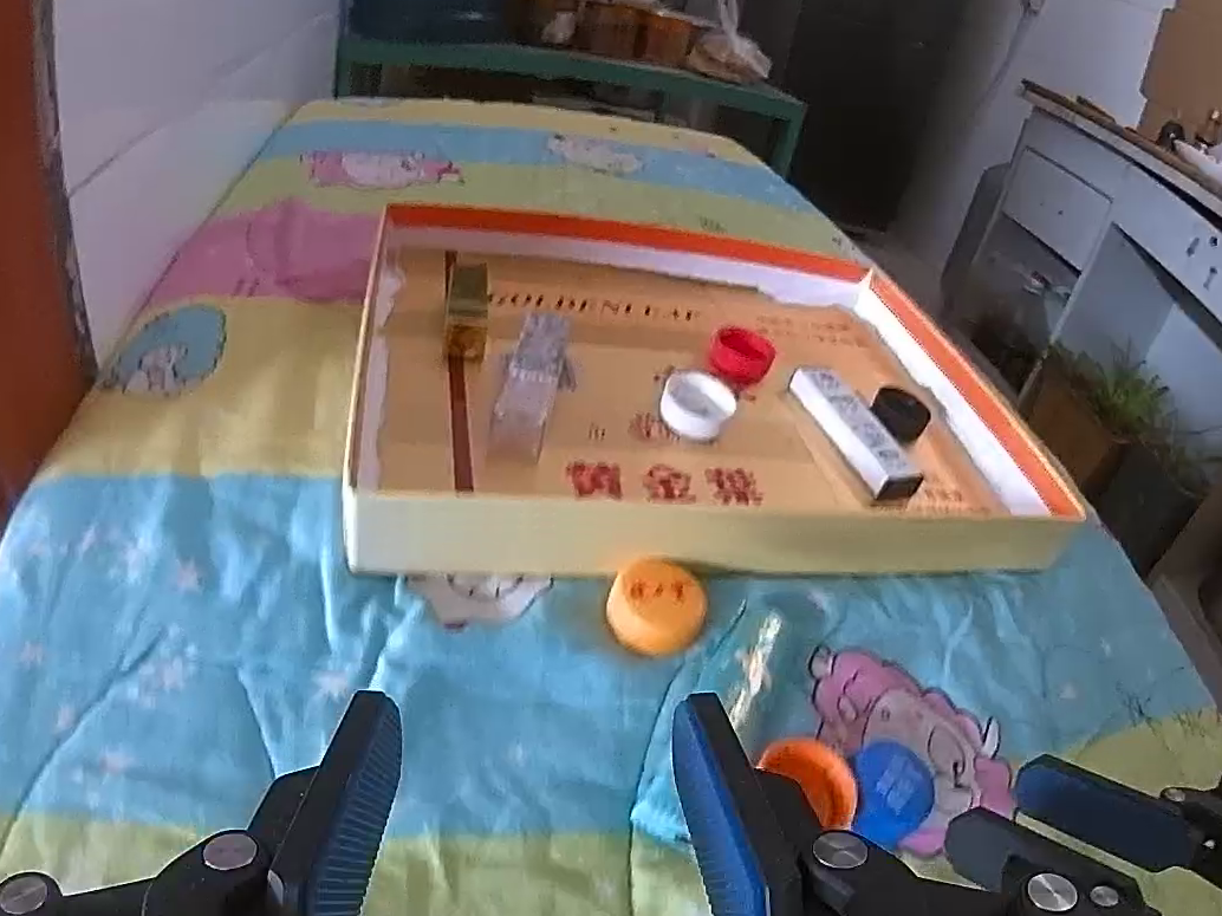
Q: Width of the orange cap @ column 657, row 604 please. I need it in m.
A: 0.030
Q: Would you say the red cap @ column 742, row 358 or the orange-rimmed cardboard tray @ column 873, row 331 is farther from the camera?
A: orange-rimmed cardboard tray
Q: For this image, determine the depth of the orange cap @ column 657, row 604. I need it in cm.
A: 21.4
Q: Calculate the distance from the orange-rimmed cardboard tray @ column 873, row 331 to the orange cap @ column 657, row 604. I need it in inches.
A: 11.5
